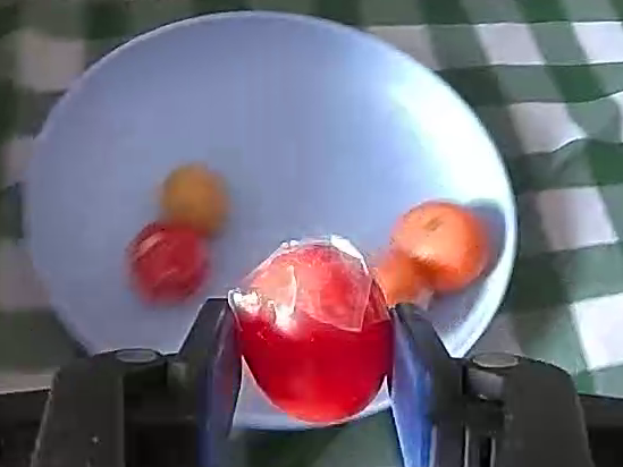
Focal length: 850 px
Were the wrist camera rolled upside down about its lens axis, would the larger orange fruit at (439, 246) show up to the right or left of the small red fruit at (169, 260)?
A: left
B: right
A
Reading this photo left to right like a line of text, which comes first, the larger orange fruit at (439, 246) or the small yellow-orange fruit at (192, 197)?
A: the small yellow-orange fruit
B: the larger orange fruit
A
